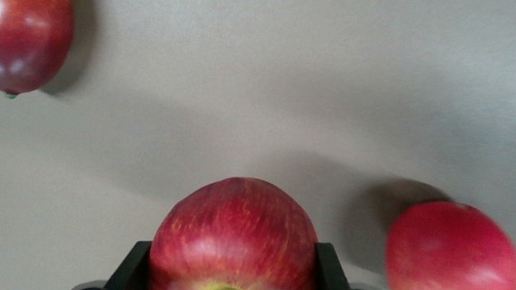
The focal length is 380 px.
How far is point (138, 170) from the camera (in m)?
0.284
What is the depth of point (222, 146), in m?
0.273
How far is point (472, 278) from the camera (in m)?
0.204
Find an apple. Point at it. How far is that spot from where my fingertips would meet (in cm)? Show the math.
Where the fingertips would meet: pixel (233, 271), depth: about 16.4 cm
Apple: pixel (233, 265), depth: about 12.8 cm
Forward = object depth - fingertip depth = 12.8 - 16.4 = -3.6 cm
Right of the fingertips: about 0.2 cm
Down from the fingertips: about -1.6 cm
Distance = sqrt(forward^2 + right^2 + down^2) = sqrt((-3.6)^2 + 0.2^2 + (-1.6)^2) = 3.9 cm
